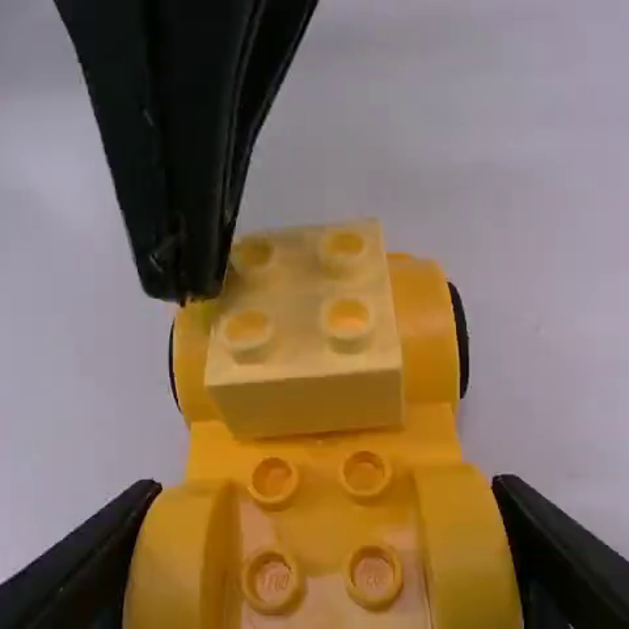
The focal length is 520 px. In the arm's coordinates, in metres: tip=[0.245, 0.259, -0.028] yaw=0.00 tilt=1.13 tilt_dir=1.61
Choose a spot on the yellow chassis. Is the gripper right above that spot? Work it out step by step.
Yellow chassis: at (326, 454)
Where the gripper would land: (330, 508)
Gap right in the image ≈ 0.000 m
Gap up in the image ≈ 0.008 m
Image right, in the arm's axes = (cos(yaw), sin(yaw)) = (cos(0.00), sin(0.00)) = (1.000, 0.000)
Image up, in the arm's axes = (-sin(yaw), cos(yaw)) = (0.000, 1.000)
Move = gap right * image right + gap up * image up = 0.000 * (1.000, 0.000) + 0.008 * (0.000, 1.000) = (0.000, 0.008) m
Goal = tip + move = (0.245, 0.259) + (0.000, 0.008) = (0.245, 0.267) m
Length of the move = sqrt(0.000^2 + 0.008^2) = 0.008 m
Lined up (within 0.02 m)? 0.008 < 0.02, so yes
